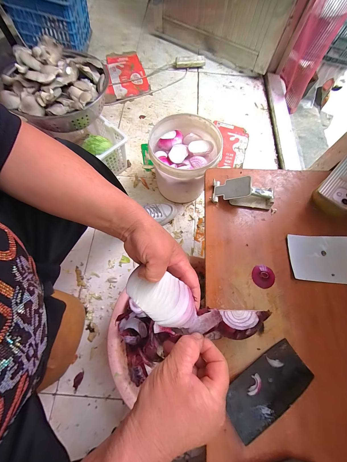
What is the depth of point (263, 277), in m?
0.408
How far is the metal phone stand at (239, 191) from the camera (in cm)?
47.7
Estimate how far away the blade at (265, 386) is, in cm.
33.6
